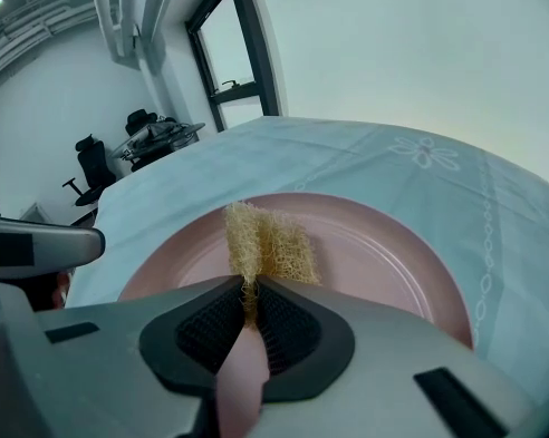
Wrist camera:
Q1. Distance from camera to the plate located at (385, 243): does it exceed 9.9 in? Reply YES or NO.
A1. NO

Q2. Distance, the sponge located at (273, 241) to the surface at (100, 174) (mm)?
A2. 2564 mm

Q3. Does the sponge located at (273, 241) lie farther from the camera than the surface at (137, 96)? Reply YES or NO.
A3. NO

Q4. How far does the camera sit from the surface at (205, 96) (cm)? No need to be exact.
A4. 136 cm

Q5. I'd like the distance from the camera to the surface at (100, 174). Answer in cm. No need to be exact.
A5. 141 cm

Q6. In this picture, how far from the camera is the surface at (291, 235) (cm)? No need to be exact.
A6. 13 cm

